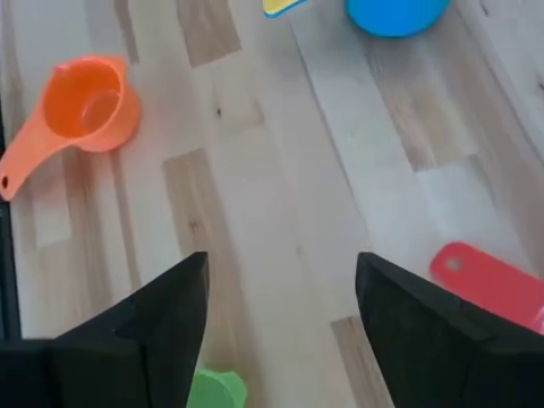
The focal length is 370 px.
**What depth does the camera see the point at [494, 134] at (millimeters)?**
264 millimeters

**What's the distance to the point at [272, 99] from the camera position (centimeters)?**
29.3 centimeters

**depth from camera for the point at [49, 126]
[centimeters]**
26.8 centimeters

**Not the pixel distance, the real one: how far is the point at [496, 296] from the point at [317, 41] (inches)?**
8.8 inches

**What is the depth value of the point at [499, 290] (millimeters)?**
224 millimeters

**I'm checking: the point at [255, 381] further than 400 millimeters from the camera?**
no

